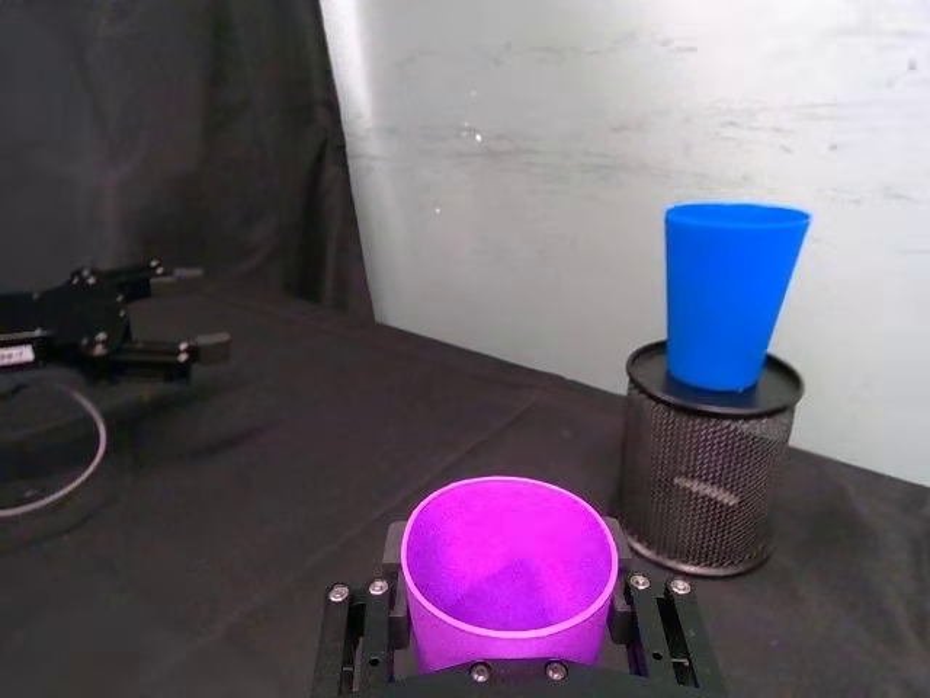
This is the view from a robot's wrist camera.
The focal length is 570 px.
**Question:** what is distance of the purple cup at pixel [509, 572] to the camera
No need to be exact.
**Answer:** approx. 17 centimetres

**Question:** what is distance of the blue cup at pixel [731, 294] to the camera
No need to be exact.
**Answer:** approx. 25 centimetres

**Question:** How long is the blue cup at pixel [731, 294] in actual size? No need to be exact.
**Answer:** approx. 10 centimetres

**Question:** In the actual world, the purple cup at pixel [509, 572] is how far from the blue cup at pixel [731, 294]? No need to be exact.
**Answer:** approx. 16 centimetres

